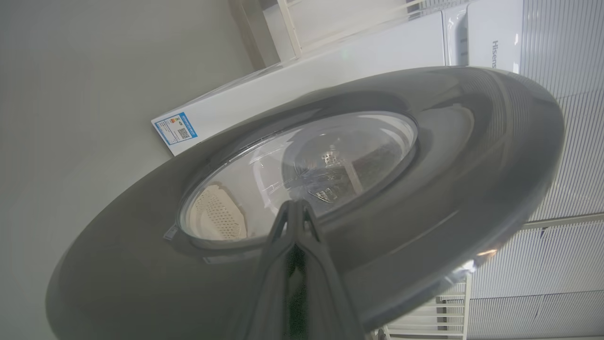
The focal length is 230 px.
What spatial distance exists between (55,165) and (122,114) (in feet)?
0.674

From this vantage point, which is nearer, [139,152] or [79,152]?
[79,152]

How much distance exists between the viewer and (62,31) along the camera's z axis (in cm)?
47.0

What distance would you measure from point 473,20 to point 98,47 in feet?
2.697

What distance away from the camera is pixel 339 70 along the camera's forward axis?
438mm

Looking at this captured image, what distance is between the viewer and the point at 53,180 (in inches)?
16.21

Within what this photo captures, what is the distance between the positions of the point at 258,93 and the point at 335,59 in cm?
17.0

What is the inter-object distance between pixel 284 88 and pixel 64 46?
1.644 feet

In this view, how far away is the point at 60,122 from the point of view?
440 mm

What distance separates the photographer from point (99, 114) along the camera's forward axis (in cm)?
51.6

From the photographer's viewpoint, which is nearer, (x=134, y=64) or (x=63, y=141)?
(x=63, y=141)

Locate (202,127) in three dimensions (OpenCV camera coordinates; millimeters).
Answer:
(-243, -130, 549)

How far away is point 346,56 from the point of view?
0.424 metres

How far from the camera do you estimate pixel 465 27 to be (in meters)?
0.383

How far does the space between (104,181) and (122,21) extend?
467 millimetres

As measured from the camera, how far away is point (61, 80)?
453 mm

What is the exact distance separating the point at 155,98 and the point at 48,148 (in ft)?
0.930

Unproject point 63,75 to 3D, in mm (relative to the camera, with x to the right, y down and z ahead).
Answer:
(-515, -228, 459)

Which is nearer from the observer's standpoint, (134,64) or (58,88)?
(58,88)

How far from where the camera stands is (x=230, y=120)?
0.526 meters

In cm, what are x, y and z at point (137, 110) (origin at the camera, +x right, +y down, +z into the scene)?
(-45.0, -19.3, 60.4)
